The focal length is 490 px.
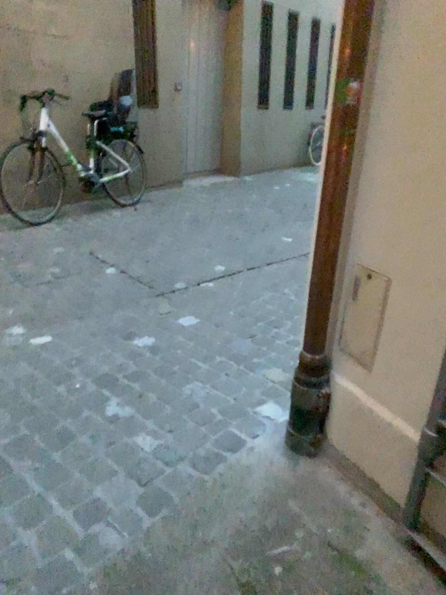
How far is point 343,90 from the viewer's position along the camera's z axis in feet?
4.12

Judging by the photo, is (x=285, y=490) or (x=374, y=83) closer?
(x=374, y=83)

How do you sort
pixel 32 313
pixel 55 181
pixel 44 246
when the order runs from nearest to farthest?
1. pixel 32 313
2. pixel 44 246
3. pixel 55 181

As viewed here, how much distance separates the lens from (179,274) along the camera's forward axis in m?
3.32

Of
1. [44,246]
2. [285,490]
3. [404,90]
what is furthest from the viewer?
[44,246]

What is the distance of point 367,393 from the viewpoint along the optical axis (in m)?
1.48

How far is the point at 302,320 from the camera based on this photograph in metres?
2.60

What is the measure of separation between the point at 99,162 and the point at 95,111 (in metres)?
0.51

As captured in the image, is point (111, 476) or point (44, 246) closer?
point (111, 476)

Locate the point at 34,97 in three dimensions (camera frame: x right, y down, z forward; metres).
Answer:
(-1.68, -1.73, 4.35)

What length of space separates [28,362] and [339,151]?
1.59m

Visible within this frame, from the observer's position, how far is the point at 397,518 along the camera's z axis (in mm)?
1396

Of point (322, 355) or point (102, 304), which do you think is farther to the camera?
point (102, 304)

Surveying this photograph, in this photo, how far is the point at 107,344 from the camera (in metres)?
2.34

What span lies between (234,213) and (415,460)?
3.88 metres

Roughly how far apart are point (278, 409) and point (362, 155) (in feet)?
3.31

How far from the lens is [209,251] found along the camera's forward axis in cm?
383

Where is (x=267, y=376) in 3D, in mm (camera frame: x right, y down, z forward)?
(196, 372, 2113)

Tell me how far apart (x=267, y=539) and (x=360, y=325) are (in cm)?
67

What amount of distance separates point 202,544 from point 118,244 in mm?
2788

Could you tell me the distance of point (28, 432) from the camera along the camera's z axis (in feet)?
5.57

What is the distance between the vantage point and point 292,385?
5.40 ft

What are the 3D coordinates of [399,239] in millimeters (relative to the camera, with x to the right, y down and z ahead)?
(473, -137, 1294)
